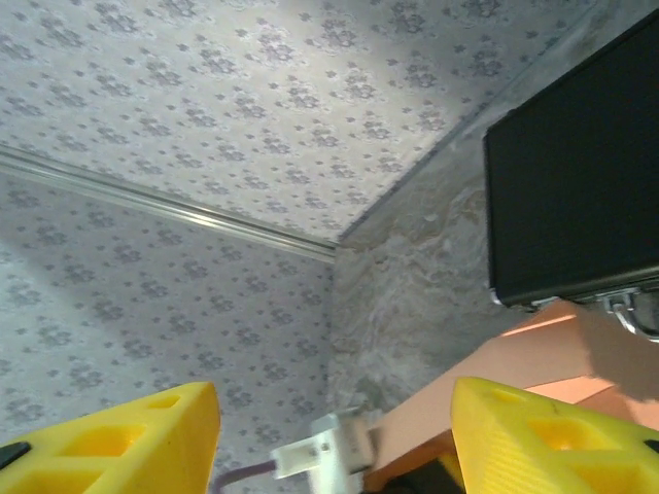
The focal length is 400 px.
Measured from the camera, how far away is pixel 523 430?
0.219 feet

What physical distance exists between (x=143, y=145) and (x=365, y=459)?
650 millimetres

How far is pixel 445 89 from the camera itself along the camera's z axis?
0.574 meters

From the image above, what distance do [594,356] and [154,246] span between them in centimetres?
78.2

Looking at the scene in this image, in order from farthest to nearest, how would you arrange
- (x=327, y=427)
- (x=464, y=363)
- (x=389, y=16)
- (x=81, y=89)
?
1. (x=81, y=89)
2. (x=389, y=16)
3. (x=327, y=427)
4. (x=464, y=363)

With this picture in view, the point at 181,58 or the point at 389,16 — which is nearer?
the point at 389,16

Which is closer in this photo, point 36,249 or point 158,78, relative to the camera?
point 158,78

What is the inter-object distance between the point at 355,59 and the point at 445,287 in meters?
0.333

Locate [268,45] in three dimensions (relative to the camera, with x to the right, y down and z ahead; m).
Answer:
(-0.083, -0.269, 0.532)

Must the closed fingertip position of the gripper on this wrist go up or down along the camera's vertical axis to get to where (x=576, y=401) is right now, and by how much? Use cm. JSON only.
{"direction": "down", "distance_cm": 3.3}

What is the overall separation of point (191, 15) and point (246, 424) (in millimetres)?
660

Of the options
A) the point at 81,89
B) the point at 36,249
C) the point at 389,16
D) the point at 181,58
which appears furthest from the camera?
the point at 36,249

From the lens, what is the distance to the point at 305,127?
2.142 ft

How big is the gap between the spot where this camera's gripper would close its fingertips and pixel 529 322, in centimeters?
15.5

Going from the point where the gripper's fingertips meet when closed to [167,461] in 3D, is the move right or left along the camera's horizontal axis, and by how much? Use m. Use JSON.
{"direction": "left", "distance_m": 0.029}

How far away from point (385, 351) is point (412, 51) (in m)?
0.437

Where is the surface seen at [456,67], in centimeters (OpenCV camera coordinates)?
(17.1, -24.4, 54.2)

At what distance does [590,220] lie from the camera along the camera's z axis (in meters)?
0.310

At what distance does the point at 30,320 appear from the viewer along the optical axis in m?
0.654

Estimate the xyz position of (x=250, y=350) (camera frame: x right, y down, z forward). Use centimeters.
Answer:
(-15.9, 20.5, 79.9)

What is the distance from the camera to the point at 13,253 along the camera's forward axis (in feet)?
2.244

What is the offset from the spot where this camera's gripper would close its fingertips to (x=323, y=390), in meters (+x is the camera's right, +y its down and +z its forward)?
(-0.016, 0.261, 0.738)

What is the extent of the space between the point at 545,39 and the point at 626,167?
0.292 meters

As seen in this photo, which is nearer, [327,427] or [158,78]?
[327,427]

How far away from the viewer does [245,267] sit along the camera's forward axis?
0.872 meters

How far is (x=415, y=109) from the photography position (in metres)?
0.608

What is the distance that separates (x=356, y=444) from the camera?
27.7 cm
